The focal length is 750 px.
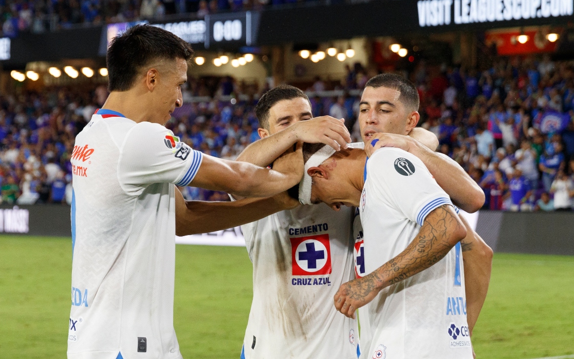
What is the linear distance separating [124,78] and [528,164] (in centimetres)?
1448

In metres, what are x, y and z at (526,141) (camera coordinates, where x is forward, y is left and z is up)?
(16.79, -5.37, 0.85)

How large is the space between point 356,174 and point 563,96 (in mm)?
15929

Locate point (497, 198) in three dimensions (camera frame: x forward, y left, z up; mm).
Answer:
(16129, -4531, -414)

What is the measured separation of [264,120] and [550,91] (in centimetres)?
1529

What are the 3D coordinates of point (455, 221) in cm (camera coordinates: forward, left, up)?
(268, -60, -15)

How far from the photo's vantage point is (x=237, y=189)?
3101 millimetres

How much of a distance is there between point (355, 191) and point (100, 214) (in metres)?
1.08

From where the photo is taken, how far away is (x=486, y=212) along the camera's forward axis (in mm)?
14702

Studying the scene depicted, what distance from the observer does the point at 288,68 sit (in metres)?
26.3

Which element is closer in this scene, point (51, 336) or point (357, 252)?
point (357, 252)

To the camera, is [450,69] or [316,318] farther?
[450,69]

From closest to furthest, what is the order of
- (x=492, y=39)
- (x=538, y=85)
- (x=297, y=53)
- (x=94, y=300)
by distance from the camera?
1. (x=94, y=300)
2. (x=538, y=85)
3. (x=492, y=39)
4. (x=297, y=53)

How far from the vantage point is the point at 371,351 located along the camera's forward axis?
290 cm

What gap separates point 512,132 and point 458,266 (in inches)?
603

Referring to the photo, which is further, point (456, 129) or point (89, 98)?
point (89, 98)

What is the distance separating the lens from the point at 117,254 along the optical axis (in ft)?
9.42

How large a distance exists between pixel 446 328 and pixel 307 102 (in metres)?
1.70

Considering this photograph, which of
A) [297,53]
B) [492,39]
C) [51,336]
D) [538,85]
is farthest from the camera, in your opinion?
[297,53]

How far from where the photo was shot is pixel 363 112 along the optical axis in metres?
3.59

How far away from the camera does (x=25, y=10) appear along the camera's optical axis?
2905cm

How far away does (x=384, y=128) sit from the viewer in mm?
3510

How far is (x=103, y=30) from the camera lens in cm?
2512
